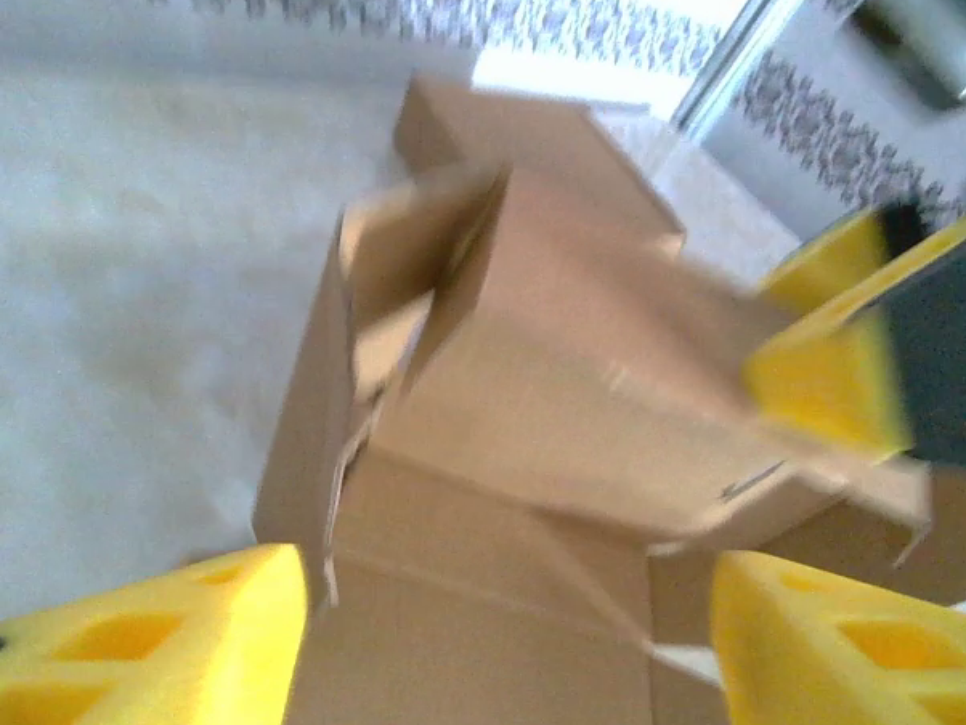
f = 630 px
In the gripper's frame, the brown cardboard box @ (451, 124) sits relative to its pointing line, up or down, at 1.0 in up.
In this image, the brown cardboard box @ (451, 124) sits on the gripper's left.
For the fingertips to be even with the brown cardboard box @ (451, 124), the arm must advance 13.6 in.
